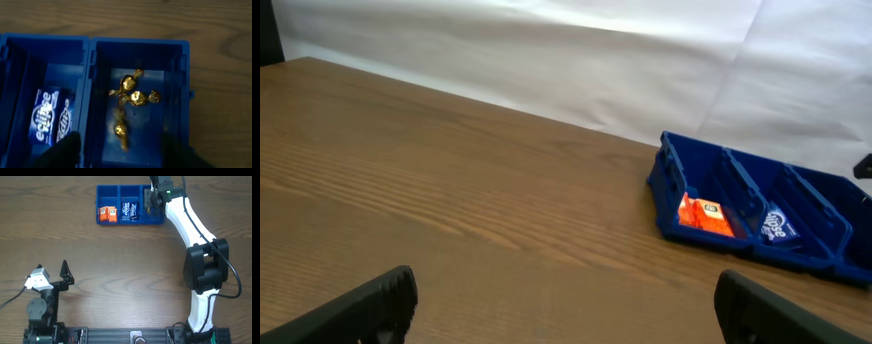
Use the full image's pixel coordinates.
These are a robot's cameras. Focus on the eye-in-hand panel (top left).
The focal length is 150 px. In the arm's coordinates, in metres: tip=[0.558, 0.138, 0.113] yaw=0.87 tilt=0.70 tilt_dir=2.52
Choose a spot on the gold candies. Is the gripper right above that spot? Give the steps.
Gold candies: pixel (134, 94)
Going straight down, the gripper lands at: (128, 124)
Offset right in the picture ≈ 0.008 m
Offset up in the picture ≈ 0.042 m
Picture right, in the arm's axes = (cos(yaw), sin(yaw)) = (cos(0.87), sin(0.87)) = (0.645, 0.764)
Picture up, in the arm's axes = (-sin(yaw), cos(yaw)) = (-0.764, 0.645)
Move = offset right × picture right + offset up × picture up = 0.008 × (0.645, 0.764) + 0.042 × (-0.764, 0.645) = (-0.027, 0.033) m
New position = tip + move = (0.558, 0.138) + (-0.027, 0.033) = (0.531, 0.171) m
Distance to move = √((-0.027)² + 0.033²) = 0.043 m
Lined up (within 0.02 m)? 0.043 ≥ 0.02, so no
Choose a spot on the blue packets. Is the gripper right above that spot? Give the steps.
Blue packets: pixel (51, 117)
Going straight down, the gripper lands at: (128, 124)
Offset right in the picture ≈ -0.101 m
Offset up in the picture ≈ 0.006 m
Picture right, in the arm's axes = (cos(yaw), sin(yaw)) = (cos(0.87), sin(0.87)) = (0.645, 0.764)
Picture up, in the arm's axes = (-sin(yaw), cos(yaw)) = (-0.764, 0.645)
Move = offset right × picture right + offset up × picture up = -0.101 × (0.645, 0.764) + 0.006 × (-0.764, 0.645) = (-0.070, -0.073) m
New position = tip + move = (0.558, 0.138) + (-0.070, -0.073) = (0.488, 0.065) m
Distance to move = √((-0.070)² + (-0.073)²) = 0.101 m
Lined up (within 0.02 m)? 0.101 ≥ 0.02, so no
